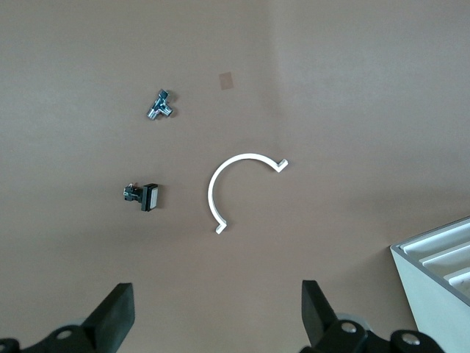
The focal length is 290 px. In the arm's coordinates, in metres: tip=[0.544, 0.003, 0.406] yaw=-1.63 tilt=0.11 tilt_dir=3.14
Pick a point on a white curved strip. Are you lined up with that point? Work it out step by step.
White curved strip: pixel (277, 167)
Going straight down, the gripper lands at: (230, 170)
Offset right in the image ≈ 0.092 m
Offset up in the image ≈ 0.007 m
Image right, in the arm's axes = (cos(yaw), sin(yaw)) = (cos(-1.63), sin(-1.63)) = (-0.059, -0.998)
Image up, in the arm's axes = (-sin(yaw), cos(yaw)) = (0.998, -0.059)
Move = offset right * image right + offset up * image up = 0.092 * (-0.059, -0.998) + 0.007 * (0.998, -0.059) = (0.002, -0.092) m
Target = tip + move = (0.544, 0.003) + (0.002, -0.092) = (0.546, -0.089) m
Length of the move = sqrt(0.002^2 + (-0.092)^2) = 0.092 m
Lined up (within 0.02 m)? 0.092 >= 0.02, so no
